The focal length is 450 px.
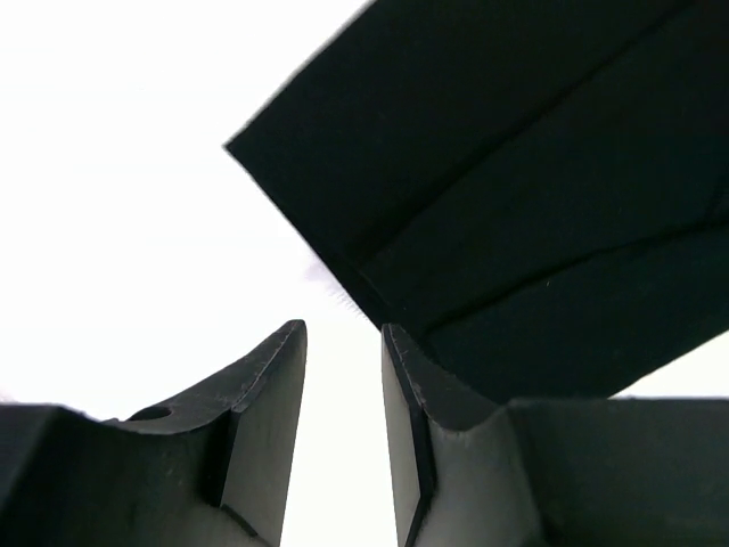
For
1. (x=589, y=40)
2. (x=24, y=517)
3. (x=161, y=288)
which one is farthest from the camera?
(x=161, y=288)

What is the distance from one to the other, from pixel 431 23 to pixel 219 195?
14.3 cm

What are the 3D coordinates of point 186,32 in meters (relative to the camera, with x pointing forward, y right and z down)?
(0.225, -0.089, -0.127)

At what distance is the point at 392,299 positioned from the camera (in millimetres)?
263

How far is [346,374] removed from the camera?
0.280 metres

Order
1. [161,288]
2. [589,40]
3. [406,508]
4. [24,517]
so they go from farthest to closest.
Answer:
[161,288]
[589,40]
[406,508]
[24,517]

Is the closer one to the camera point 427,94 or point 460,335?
point 427,94

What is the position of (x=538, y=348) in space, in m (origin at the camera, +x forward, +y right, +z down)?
(0.273, 0.110, 0.041)

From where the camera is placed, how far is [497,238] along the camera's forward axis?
0.829 feet

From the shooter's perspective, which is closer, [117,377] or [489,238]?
[489,238]

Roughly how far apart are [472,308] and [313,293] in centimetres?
9.5

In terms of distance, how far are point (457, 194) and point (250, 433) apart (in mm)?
194

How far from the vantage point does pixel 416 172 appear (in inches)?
9.57

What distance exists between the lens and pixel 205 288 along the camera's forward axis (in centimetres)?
26.4

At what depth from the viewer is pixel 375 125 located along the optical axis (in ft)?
0.776

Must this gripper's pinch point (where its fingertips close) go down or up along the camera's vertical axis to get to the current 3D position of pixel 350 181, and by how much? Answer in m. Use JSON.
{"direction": "up", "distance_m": 0.071}

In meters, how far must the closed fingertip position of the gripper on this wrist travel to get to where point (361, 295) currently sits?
0.114

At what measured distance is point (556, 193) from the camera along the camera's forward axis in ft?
0.806

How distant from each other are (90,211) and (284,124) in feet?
0.399

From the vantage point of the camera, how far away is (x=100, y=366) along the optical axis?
0.278m

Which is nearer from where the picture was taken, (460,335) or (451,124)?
(451,124)

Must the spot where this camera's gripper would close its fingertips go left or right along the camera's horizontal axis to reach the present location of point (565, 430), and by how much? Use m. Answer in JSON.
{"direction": "right", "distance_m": 0.021}

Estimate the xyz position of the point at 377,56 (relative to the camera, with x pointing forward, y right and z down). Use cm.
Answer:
(22.7, 0.9, -11.5)

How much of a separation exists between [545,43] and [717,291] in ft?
0.587

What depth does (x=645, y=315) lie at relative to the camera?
0.267 m

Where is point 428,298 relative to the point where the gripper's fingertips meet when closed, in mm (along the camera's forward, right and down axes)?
(113, 46, -7)
